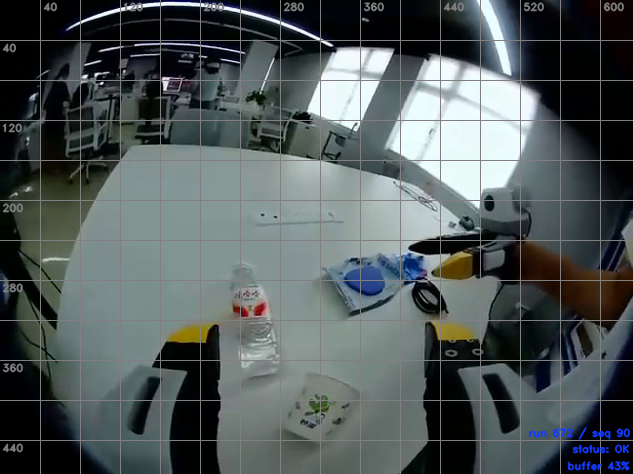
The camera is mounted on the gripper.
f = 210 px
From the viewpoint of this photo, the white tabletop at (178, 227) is 36cm away.
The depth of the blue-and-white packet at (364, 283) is 43cm.
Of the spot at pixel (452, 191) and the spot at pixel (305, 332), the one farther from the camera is the spot at pixel (452, 191).
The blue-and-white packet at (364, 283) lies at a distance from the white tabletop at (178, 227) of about 41cm.
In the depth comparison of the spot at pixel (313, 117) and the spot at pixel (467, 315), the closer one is the spot at pixel (467, 315).
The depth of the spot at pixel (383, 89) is 260cm.
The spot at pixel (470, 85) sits 161cm from the camera.
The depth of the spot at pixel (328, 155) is 325cm.
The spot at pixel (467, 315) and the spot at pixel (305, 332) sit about 51cm from each other.
